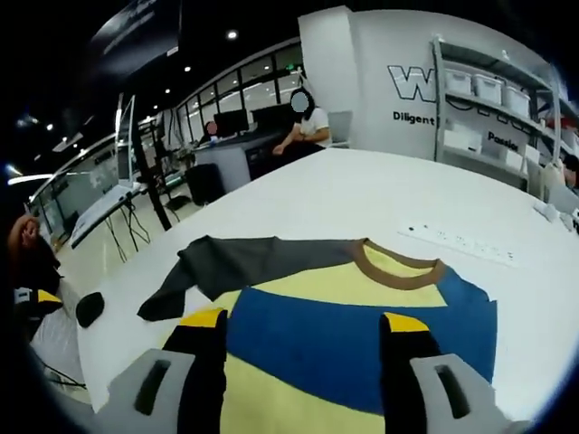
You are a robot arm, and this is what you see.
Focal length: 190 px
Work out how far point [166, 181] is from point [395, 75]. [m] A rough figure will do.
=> Just about 4.33 meters.
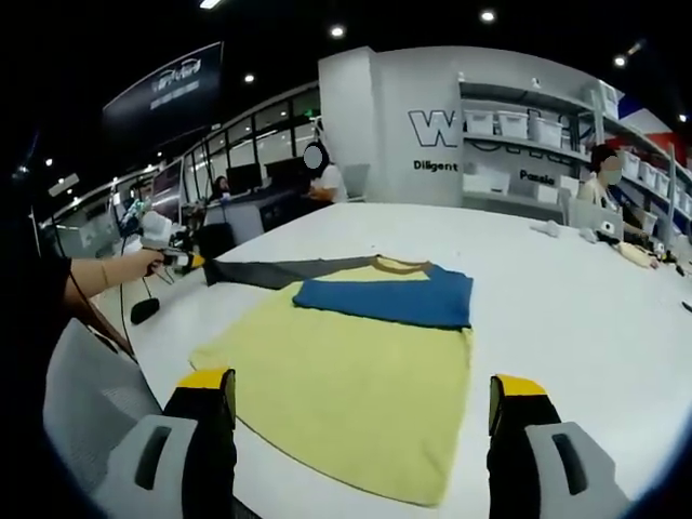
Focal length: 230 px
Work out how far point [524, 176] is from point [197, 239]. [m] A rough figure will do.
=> Just about 4.01 meters.
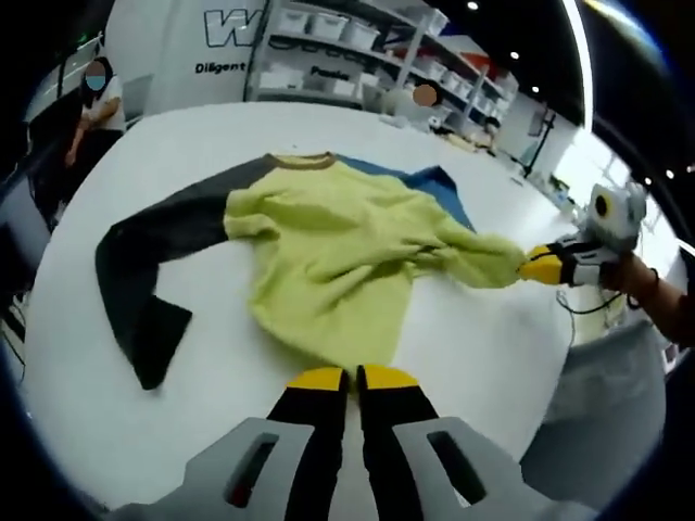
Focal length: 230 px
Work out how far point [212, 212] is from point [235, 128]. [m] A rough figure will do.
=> Just about 0.38 meters.
